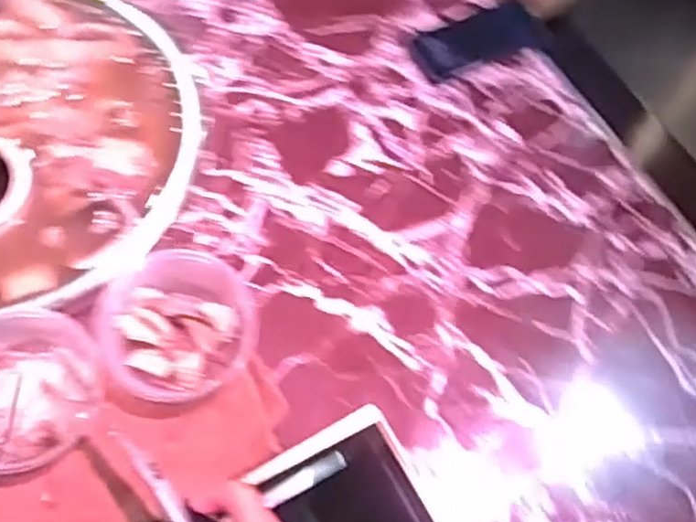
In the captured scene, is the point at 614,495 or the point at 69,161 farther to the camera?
the point at 69,161

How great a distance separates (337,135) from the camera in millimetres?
774

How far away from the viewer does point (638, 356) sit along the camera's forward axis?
0.69m

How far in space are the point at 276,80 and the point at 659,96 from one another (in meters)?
1.85

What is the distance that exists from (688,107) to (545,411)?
188.2 cm

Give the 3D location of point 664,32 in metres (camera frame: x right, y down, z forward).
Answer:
(0.953, -0.690, 2.179)

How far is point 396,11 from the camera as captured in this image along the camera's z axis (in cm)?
84.3

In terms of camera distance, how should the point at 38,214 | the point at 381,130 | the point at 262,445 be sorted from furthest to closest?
the point at 381,130
the point at 38,214
the point at 262,445

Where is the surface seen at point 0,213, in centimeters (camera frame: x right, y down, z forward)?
(-35.3, -4.8, 69.6)

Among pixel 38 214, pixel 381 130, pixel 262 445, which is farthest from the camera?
pixel 381 130

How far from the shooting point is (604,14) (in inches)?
88.69

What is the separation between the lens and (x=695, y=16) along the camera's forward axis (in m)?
2.10

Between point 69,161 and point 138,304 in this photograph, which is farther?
point 69,161

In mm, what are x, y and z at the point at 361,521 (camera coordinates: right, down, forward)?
(26, 509, 1365)

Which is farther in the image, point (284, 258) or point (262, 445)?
point (284, 258)

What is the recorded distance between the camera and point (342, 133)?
0.78 m

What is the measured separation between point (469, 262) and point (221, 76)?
34.8 centimetres

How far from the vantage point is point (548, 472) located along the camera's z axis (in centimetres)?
63.8

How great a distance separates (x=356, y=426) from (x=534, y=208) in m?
0.30

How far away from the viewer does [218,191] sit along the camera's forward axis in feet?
2.41

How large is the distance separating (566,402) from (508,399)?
2.11 inches

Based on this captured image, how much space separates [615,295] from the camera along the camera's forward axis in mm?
710

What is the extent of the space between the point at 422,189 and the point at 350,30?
22.5cm
